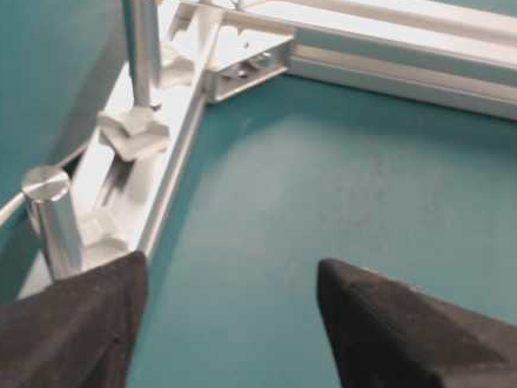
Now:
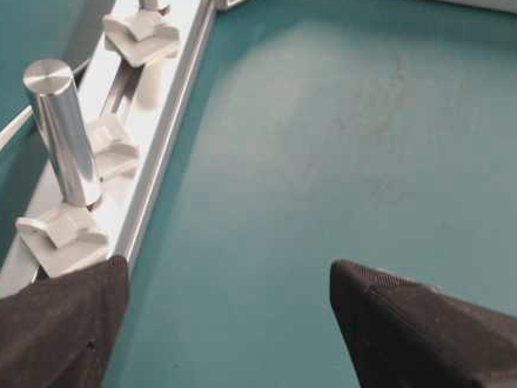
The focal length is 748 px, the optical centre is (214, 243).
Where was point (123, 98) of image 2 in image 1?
[114, 190]
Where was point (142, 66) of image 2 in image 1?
[134, 161]
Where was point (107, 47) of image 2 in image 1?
[101, 141]
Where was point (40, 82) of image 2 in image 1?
[38, 189]
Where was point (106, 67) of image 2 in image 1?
[99, 161]
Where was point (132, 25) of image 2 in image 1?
[125, 121]
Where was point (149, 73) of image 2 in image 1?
[140, 167]
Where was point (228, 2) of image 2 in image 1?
[218, 97]
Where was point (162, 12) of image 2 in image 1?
[155, 108]
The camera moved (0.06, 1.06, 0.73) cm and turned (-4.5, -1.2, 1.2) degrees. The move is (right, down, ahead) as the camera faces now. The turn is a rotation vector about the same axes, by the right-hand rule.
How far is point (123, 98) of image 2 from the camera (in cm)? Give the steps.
Match in image 1: (114, 190)
Lens distortion: small
Corrected for the turn = (114, 190) rotated by (4.5, 1.2, -1.2) degrees = (127, 133)
Parallax in y = 133 - 98 = 35 px
Pixels from centre = 133 - 243 = -110 px
Depth = (focal length * move down - pixels from centre * move ahead) / parallax = (748 * 1.06 - (-110) * 0.73) / 35 = (792.88 - (-80.3)) / 35 = 873.18 / 35 = 24.9 cm
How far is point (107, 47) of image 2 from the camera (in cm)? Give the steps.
Match in image 1: (101, 141)
Lens distortion: small
Corrected for the turn = (101, 141) rotated by (4.5, 1.2, -1.2) degrees = (113, 83)
Parallax in y = 83 - 47 = 36 px
Pixels from centre = 83 - 243 = -160 px
Depth = (focal length * move down - pixels from centre * move ahead) / parallax = (748 * 1.06 - (-160) * 0.73) / 36 = (792.88 - (-116.8)) / 36 = 909.68 / 36 = 25.3 cm
